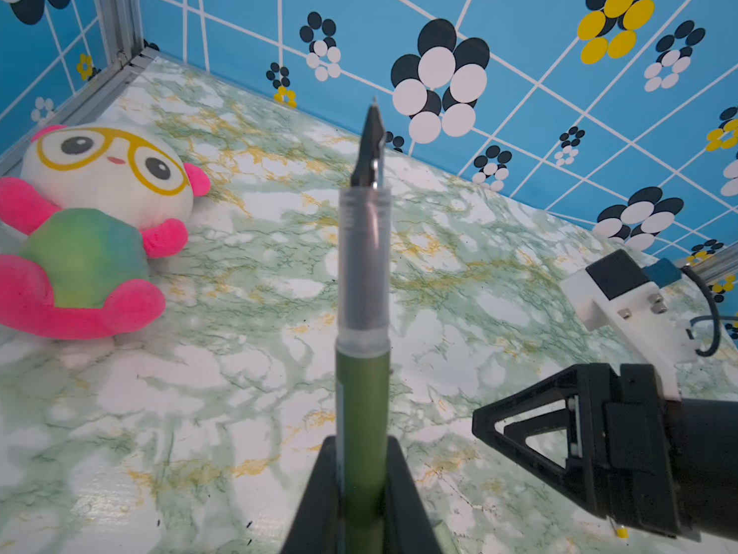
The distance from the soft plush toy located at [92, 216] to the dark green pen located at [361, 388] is 11.1 in.
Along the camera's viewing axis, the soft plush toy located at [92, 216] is 9.7 in out.
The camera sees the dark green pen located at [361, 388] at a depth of 2.6 in.
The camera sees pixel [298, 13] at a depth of 17.8 in.
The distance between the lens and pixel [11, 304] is 7.9 in.
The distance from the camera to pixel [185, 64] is 19.3 in.
